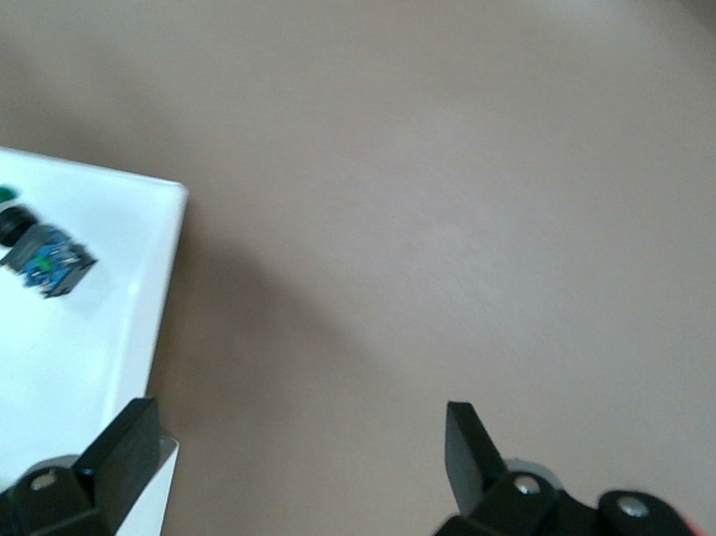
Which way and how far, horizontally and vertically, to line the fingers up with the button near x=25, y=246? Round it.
Left 7 inches, up 1 inch.
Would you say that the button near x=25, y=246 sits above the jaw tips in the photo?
Yes.
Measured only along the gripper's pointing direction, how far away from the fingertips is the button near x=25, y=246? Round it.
6 inches.
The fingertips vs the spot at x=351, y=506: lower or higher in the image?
The fingertips are higher in the image.
